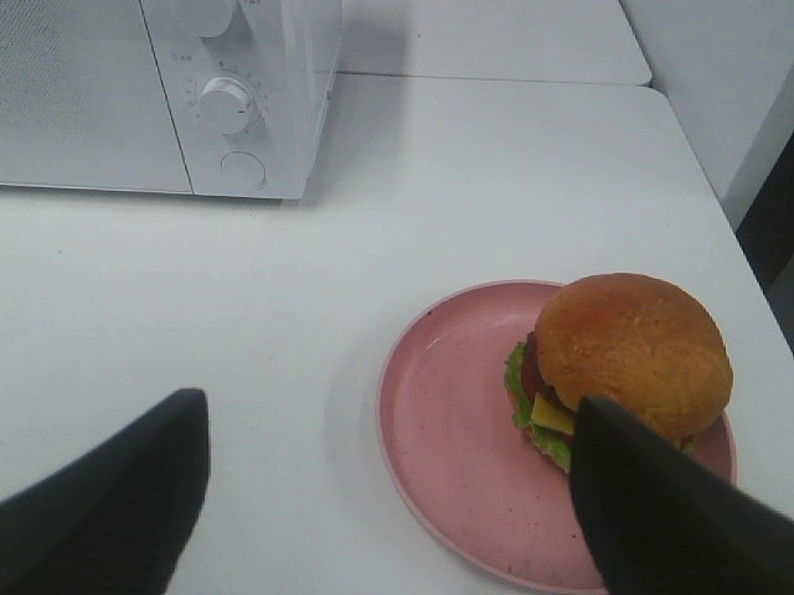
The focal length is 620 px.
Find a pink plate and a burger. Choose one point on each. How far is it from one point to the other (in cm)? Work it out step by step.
Pink plate: pixel (459, 420), depth ~ 37.9 cm
Burger: pixel (634, 352), depth ~ 30.8 cm
Difference across the image ~ 9.4 cm
Depth difference = 37.9 - 30.8 = 7.1 cm
Straight-line distance = sqrt(difference across the image**2 + depth difference**2) = sqrt(9.4**2 + 7.1**2) = 11.8 cm
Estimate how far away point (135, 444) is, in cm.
9.2
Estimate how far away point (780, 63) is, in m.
0.45
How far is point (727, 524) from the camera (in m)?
0.08
